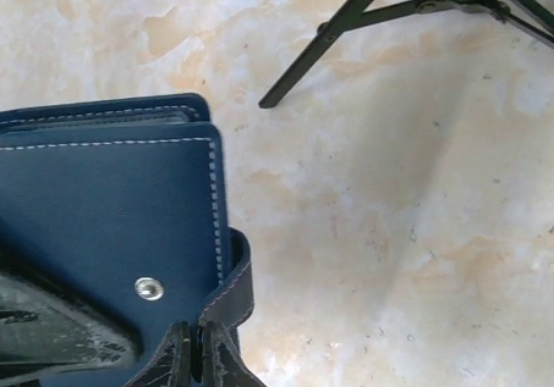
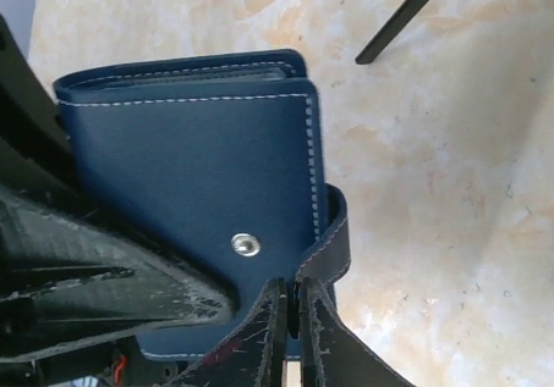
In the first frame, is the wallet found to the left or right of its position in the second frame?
left
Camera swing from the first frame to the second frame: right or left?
left
